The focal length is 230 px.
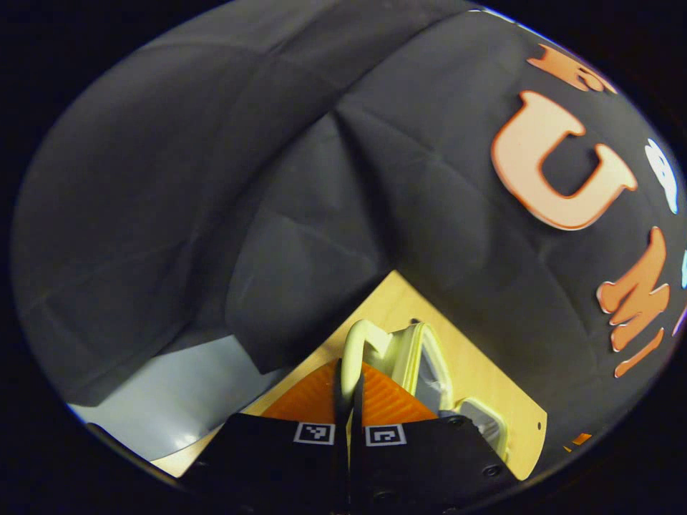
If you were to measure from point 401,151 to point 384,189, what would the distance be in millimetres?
118

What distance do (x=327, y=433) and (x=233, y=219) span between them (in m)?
0.603

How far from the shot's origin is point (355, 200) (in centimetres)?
60.6

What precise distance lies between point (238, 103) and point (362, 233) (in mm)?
497

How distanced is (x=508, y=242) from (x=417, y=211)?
247 mm

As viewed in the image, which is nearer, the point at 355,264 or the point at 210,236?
the point at 210,236

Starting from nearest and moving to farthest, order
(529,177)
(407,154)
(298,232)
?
(529,177) < (407,154) < (298,232)

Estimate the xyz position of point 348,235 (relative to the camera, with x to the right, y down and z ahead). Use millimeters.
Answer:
(13, -72, 661)

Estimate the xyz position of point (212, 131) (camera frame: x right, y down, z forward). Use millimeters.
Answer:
(-228, -247, 291)

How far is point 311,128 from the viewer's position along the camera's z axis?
49.0 cm

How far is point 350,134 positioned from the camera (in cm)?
50.4

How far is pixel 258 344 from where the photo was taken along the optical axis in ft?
2.922

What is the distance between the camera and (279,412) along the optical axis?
0.074 meters

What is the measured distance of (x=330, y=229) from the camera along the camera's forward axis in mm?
655

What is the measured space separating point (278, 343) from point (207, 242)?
571 mm

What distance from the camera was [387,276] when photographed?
653 mm

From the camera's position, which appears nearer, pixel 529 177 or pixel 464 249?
pixel 529 177

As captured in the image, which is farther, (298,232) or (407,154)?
(298,232)

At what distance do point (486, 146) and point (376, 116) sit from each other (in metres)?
0.273

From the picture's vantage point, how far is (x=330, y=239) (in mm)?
671

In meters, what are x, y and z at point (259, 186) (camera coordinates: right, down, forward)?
(-0.221, -0.212, 0.546)

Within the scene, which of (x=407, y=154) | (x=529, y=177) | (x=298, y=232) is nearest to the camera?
(x=529, y=177)

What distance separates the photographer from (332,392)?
0.093m
